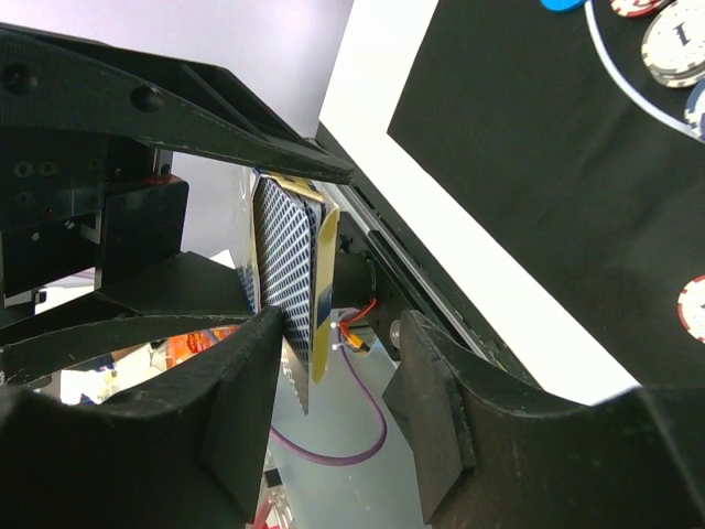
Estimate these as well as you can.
How far are you from the white chip seen at column 691, row 300? Measure from the fingertips. Tell me briefly.
About 20.9cm straight-line.
